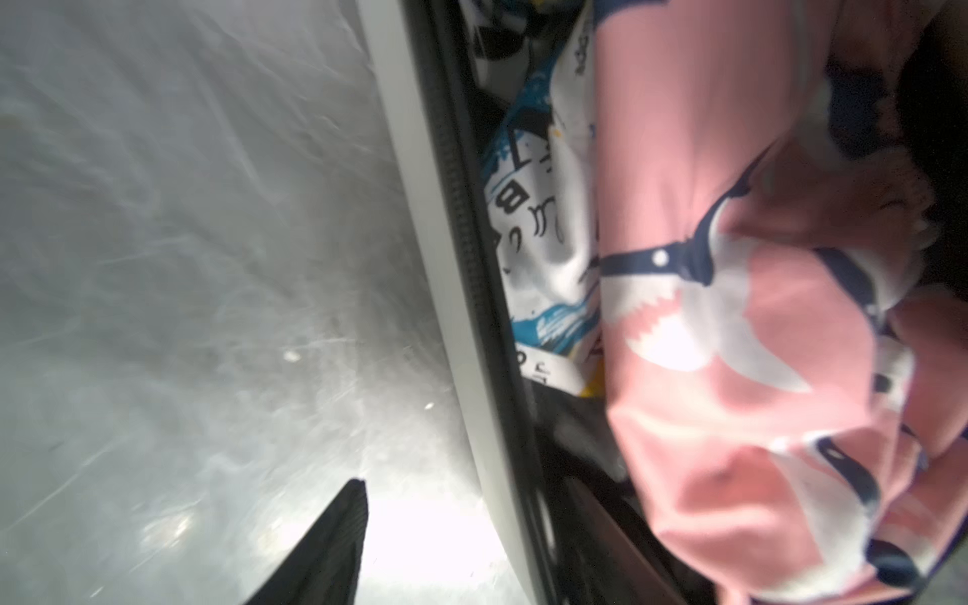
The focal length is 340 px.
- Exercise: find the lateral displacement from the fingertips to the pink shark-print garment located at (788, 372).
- Roughly 78 mm right for the pink shark-print garment located at (788, 372).
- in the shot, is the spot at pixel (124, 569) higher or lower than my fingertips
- The spot at pixel (124, 569) is lower in the shot.
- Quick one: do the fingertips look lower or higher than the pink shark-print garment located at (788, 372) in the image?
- The fingertips are lower in the image.
